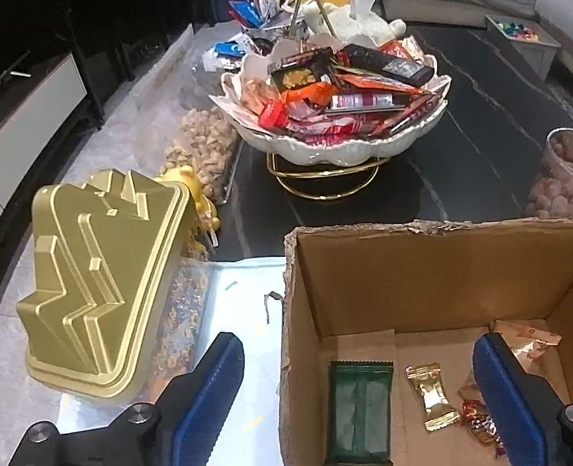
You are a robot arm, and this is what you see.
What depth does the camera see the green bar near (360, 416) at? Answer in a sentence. From where the picture was taken, the green bar near (360, 416) is about 26.8 cm away.
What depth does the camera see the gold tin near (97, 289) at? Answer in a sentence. From where the picture was taken, the gold tin near (97, 289) is about 25.4 cm away.
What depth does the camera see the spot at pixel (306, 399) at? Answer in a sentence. From where the picture was taken, the spot at pixel (306, 399) is about 21.2 cm away.
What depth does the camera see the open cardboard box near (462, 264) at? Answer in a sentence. From where the picture was taken, the open cardboard box near (462, 264) is about 23.7 cm away.
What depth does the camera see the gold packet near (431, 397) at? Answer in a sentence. From where the picture was taken, the gold packet near (431, 397) is about 27.3 cm away.
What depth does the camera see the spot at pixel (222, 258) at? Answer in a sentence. From where the picture was taken, the spot at pixel (222, 258) is about 42.2 cm away.
